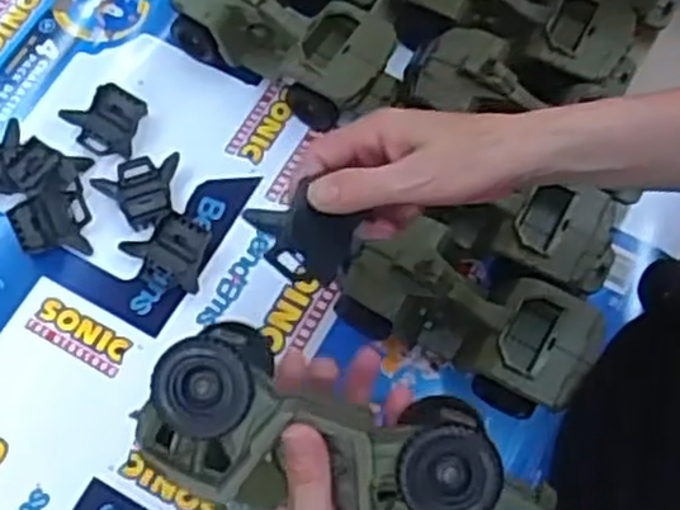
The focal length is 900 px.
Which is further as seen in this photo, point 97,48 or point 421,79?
point 97,48

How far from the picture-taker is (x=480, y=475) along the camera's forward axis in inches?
14.96

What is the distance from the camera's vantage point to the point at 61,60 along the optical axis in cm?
73.8

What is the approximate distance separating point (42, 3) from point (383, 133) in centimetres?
42.0

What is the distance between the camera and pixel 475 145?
0.450 metres

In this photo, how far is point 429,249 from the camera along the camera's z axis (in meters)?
0.615

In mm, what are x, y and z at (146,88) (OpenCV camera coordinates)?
(-157, -135, 724)

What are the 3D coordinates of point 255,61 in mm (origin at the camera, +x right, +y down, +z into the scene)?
(-67, -154, 710)

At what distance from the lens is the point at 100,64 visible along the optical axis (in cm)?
72.7

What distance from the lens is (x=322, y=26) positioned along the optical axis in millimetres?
680

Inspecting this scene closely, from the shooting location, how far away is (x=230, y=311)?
0.662 meters

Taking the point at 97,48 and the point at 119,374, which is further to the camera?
the point at 97,48

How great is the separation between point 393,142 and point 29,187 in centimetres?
33.1

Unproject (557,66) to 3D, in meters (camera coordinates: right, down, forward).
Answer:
(0.163, -0.141, 0.674)

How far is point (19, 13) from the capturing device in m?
0.744

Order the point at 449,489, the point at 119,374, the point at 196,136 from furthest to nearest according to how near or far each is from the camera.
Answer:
1. the point at 196,136
2. the point at 119,374
3. the point at 449,489

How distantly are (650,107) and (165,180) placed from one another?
368 mm

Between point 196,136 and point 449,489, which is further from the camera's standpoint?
point 196,136

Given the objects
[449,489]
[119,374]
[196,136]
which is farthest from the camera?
[196,136]

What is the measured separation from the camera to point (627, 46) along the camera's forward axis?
0.674 m

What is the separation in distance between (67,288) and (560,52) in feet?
1.336

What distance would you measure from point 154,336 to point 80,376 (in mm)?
59

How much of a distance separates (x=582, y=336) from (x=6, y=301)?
1.354 feet
